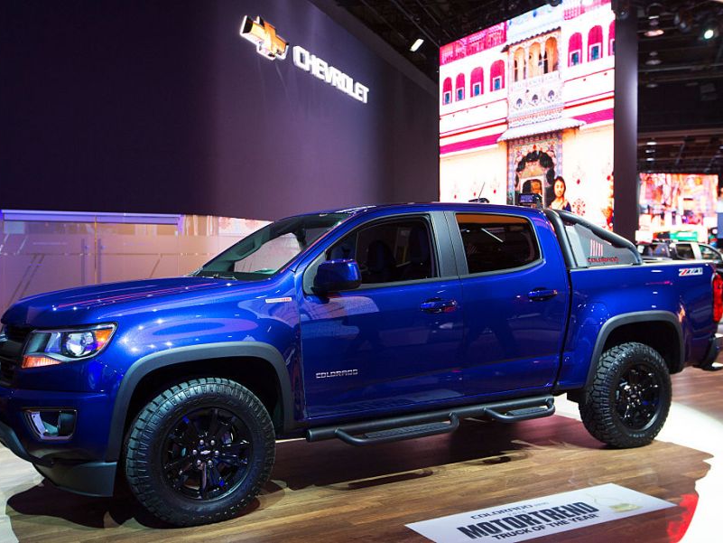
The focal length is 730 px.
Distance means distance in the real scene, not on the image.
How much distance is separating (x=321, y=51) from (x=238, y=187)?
4080 millimetres

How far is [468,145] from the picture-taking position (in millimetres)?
14656

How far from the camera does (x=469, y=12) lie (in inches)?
679

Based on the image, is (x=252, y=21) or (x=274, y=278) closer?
(x=274, y=278)

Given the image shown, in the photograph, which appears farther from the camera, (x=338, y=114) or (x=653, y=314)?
(x=338, y=114)

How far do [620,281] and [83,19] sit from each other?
8.12 meters

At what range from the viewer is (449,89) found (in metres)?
15.4

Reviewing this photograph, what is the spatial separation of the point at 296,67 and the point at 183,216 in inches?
163

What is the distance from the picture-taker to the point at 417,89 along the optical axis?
19.8 meters

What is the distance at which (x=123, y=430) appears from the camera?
344cm

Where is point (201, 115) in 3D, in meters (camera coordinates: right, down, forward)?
(-2.39, -2.34, 11.02)

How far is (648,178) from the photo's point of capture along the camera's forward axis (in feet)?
105

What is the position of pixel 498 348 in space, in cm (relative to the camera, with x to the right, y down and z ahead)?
(82, 46, 438)

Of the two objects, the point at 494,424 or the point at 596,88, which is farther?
the point at 596,88

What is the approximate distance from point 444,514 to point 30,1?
8.70m

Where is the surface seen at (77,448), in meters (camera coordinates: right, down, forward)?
(-1.28, 0.80, 3.33)

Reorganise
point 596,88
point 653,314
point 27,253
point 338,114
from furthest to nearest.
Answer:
1. point 338,114
2. point 596,88
3. point 27,253
4. point 653,314

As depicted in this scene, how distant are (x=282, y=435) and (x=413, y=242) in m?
1.36

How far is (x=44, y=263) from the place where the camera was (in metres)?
9.86

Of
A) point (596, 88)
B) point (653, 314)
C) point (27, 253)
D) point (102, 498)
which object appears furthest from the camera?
point (596, 88)

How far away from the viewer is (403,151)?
1885 cm

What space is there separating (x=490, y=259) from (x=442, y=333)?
0.64 meters

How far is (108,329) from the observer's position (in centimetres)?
339
